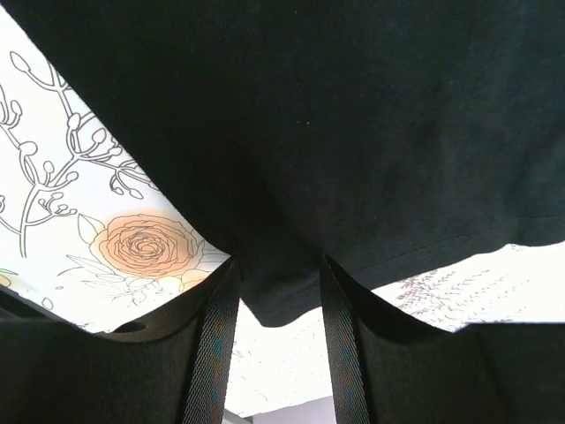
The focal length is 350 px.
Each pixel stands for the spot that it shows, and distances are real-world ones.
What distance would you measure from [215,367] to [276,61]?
8.4cm

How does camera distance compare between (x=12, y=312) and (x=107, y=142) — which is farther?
(x=12, y=312)

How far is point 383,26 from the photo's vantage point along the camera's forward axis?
0.09 m

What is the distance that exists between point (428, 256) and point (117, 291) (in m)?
0.14

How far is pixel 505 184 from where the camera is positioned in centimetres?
13.5

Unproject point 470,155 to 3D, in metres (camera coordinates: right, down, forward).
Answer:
(0.067, -0.022, 0.123)

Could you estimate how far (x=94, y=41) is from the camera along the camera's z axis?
0.08m

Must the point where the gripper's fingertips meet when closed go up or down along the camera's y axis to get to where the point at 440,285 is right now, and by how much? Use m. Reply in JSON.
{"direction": "down", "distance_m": 0.019}

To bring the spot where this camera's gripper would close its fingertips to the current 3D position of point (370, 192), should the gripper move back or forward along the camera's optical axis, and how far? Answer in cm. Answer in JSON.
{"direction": "back", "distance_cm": 1.9}

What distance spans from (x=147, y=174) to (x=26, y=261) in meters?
0.07

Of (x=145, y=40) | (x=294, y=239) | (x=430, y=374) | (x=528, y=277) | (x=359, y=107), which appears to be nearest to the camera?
(x=430, y=374)

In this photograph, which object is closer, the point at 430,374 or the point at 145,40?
the point at 430,374

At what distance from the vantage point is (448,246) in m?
0.16

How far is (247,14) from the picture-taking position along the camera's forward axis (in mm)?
84

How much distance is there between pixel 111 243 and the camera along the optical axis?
0.437 ft

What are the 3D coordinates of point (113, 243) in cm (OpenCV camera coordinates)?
(-6.6, 1.1, 13.3)

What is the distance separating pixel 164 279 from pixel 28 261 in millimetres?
52

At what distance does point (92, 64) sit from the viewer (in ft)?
0.29

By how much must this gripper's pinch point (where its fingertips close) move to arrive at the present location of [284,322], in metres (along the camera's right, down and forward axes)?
(0.002, 0.039, 0.039)

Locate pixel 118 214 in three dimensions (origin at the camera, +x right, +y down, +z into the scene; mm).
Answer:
(-59, -1, 124)

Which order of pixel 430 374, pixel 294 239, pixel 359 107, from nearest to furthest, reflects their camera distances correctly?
pixel 430 374, pixel 359 107, pixel 294 239

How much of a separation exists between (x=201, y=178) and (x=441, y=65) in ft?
0.27

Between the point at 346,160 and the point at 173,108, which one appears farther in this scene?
the point at 346,160

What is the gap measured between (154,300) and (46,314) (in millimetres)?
50

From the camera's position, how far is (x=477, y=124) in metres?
0.12

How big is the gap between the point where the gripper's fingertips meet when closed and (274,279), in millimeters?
13

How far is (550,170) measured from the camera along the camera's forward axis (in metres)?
0.13
